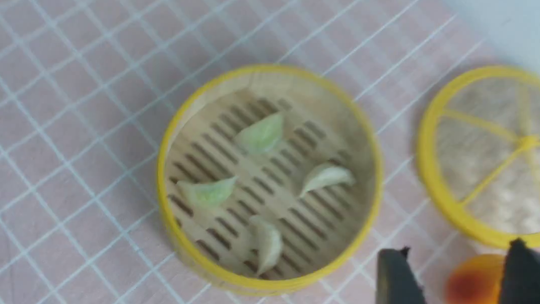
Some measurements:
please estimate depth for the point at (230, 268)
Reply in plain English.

Estimated at 43.5 cm.

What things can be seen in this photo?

Steamer basket, dumpling-like pieces, round yellow-rimmed object, orange object, checked cloth, gripper

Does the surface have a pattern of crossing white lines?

Yes, a white grid pattern

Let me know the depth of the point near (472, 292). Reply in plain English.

I'd estimate 43.1 cm.

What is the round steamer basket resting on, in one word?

Tablecloth

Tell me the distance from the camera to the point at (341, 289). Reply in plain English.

Close to 47.1 cm.

